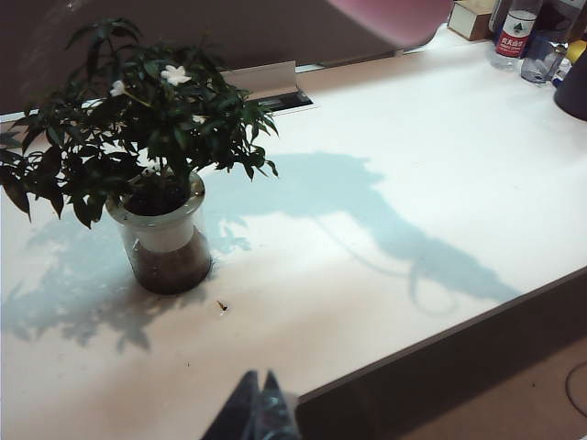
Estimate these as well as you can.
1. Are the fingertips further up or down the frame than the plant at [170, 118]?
down
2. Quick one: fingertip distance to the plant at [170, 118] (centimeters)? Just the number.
31.1
